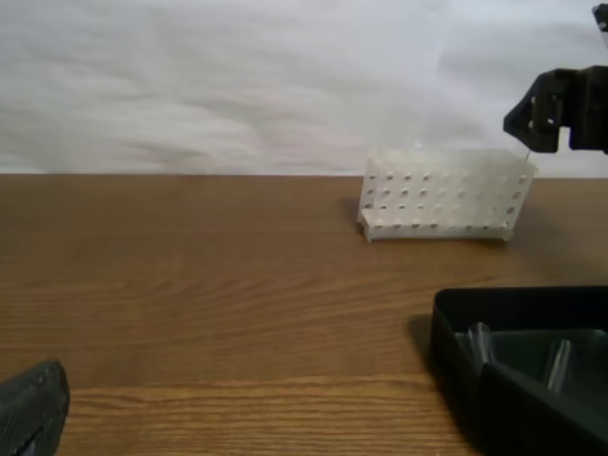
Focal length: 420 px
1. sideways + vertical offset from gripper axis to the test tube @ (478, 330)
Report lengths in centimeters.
The alignment correction needed for the test tube @ (478, 330) in the gripper's frame is 16.3 cm right and 15.4 cm down.
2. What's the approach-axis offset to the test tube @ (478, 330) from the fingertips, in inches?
8.5 in more.
